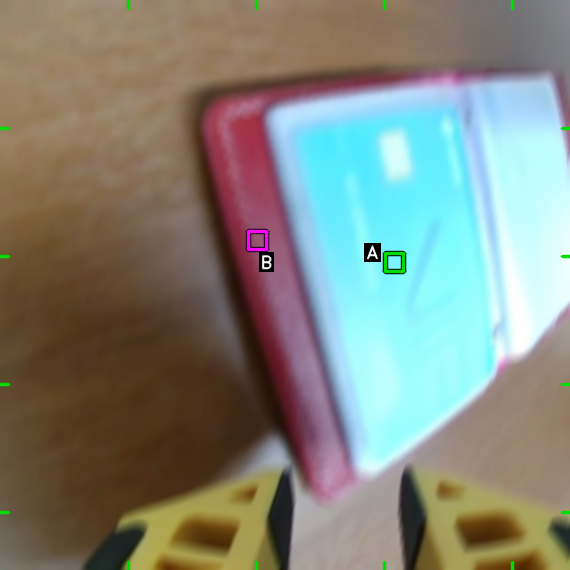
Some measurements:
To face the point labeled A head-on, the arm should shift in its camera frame up.
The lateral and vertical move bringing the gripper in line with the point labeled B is 2.1 cm left and 4.7 cm up.
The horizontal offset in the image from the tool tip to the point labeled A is 0.7 cm right.
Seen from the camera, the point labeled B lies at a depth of 8.9 cm.
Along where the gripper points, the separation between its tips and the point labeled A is 3.5 cm.
